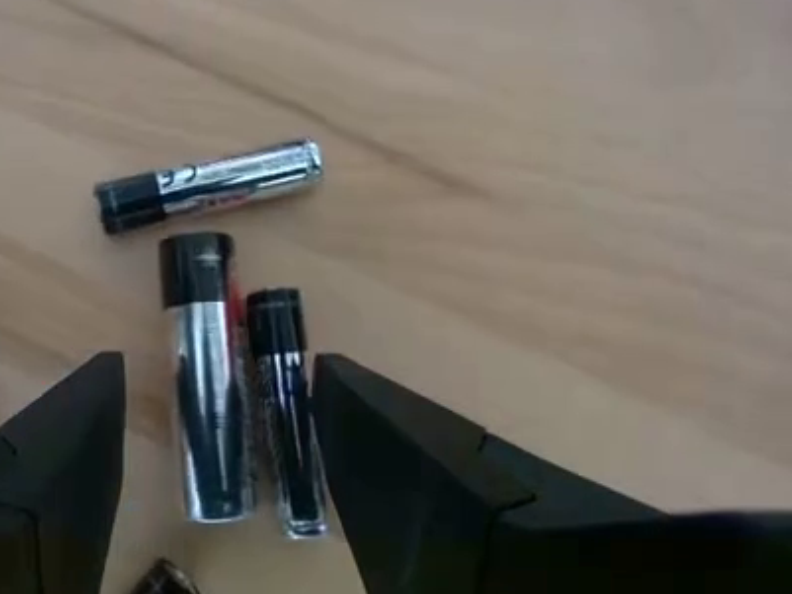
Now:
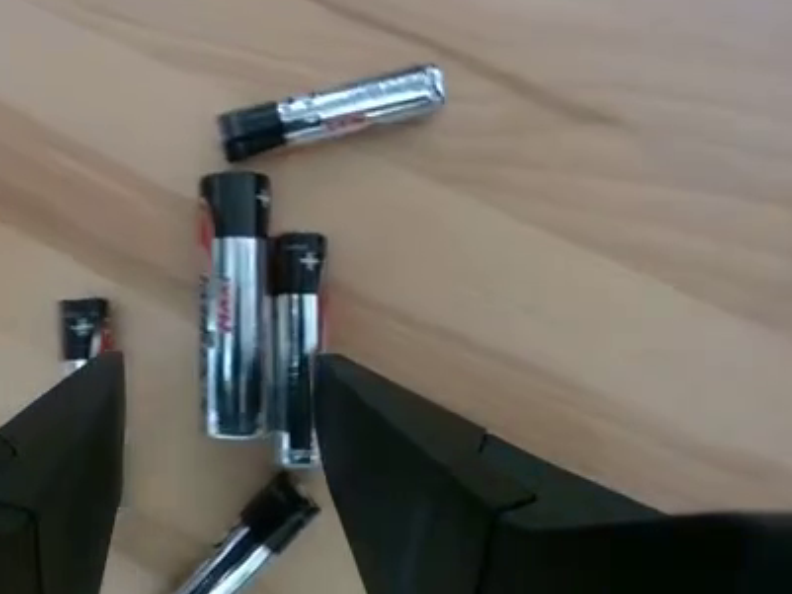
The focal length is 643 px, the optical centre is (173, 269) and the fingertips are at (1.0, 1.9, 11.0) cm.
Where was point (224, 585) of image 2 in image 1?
out of view
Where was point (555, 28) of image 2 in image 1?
[426, 103]
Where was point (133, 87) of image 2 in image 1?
[11, 153]
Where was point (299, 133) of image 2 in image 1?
[179, 206]
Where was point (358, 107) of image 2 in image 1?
[240, 179]
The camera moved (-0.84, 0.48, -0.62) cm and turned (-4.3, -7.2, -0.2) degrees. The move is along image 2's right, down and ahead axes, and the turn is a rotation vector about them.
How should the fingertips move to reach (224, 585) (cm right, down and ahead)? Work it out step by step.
Same point in image 1: out of view, so can't triangulate
Estimated depth ≈ 11.7 cm
Right of the camera = (x − centre x) × depth / focal length = (224 − 173) × 11.7 / 643 = 0.9 cm
Down from the camera = (y − centre y) × depth / focal length = (585 − 269) × 11.7 / 643 = 5.7 cm
From the fingertips = (right, down, depth) − fingertips = (0.9, 5.7, 11.7) − (1.0, 1.9, 11.0) = (-0.1, 3.8, 0.7) cm
If I closed now, would that point be between the fingertips? no
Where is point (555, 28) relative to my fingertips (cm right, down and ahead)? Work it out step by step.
Same point in image 1: (426, 103)
Lens distortion: small, but the parallax is too slight for a reliable depth
Estimated depth ≈ 12.6 cm
Right of the camera = (x − centre x) × depth / focal length = (555 − 173) × 12.6 / 643 = 7.5 cm
Down from the camera = (y − centre y) × depth / focal length = (28 − 269) × 12.6 / 643 = -4.7 cm
From the fingertips = (right, down, depth) − fingertips = (7.5, -4.7, 12.6) − (1.0, 1.9, 11.0) = (6.5, -6.6, 1.6) cm
If I closed now, would that point be between the fingertips? no
